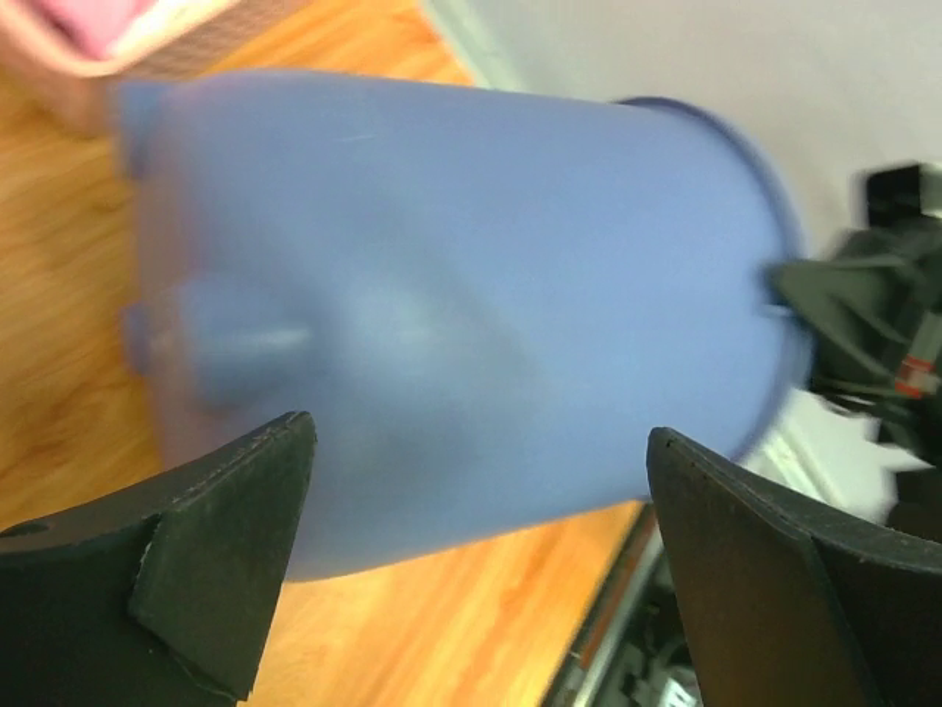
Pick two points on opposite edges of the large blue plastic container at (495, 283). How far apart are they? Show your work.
Real size: about 17.5 cm
Opposite edges: (452, 86), (478, 538)
Apparent size = sqrt((478 - 452)^2 + (538 - 86)^2) = 453 px
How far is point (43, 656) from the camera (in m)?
0.062
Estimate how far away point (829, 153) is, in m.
0.460
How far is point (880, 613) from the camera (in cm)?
6.0
